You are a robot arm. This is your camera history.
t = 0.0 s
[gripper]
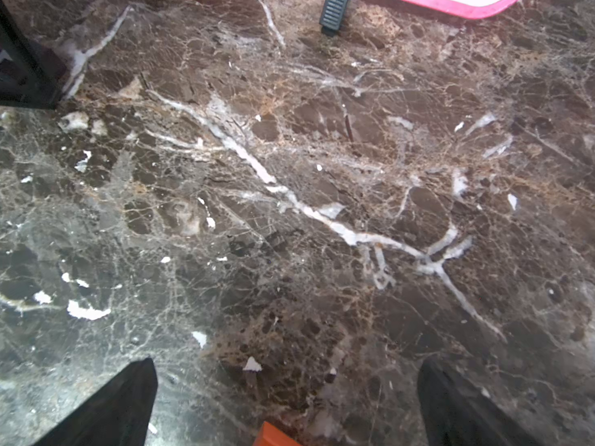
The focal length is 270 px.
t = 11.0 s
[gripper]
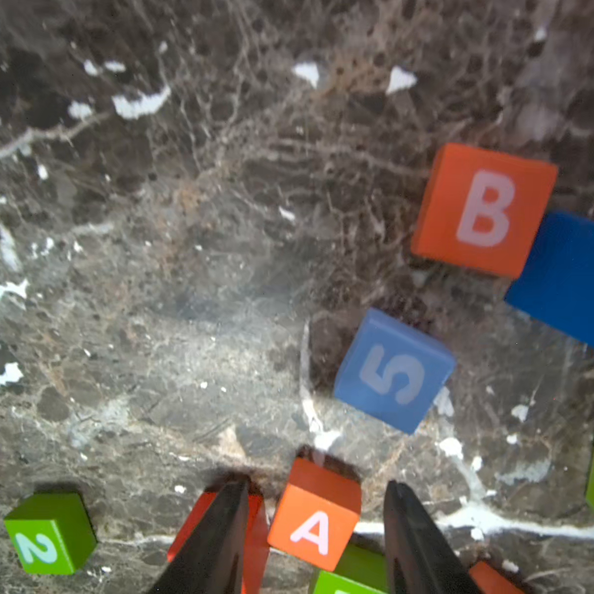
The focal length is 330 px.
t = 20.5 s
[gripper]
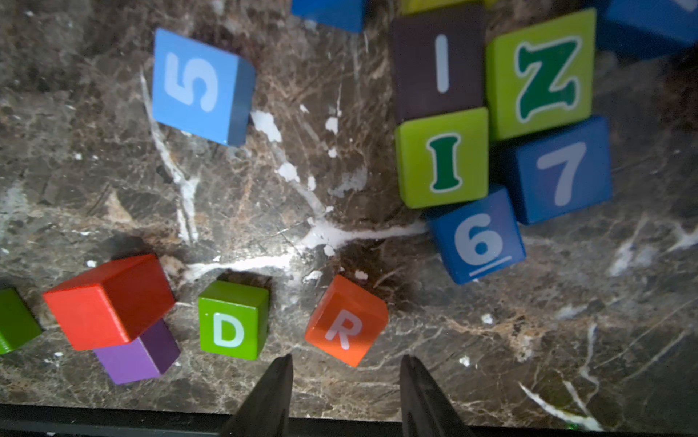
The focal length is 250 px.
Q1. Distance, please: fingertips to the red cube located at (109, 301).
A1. approx. 101 mm

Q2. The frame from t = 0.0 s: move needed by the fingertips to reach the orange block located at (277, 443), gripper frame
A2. 3 mm left, 40 mm down and 1 mm back

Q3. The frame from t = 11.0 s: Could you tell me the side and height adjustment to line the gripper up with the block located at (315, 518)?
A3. 0 mm left and 39 mm down

